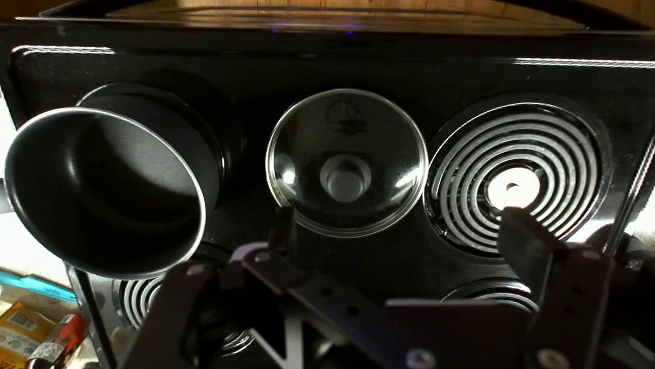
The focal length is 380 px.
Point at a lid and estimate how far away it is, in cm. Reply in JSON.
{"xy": [348, 139], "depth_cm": 44.1}
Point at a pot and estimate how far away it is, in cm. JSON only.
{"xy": [107, 200], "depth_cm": 46.1}
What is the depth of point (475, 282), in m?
0.529
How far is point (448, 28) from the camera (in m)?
0.403
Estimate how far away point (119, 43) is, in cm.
39.6
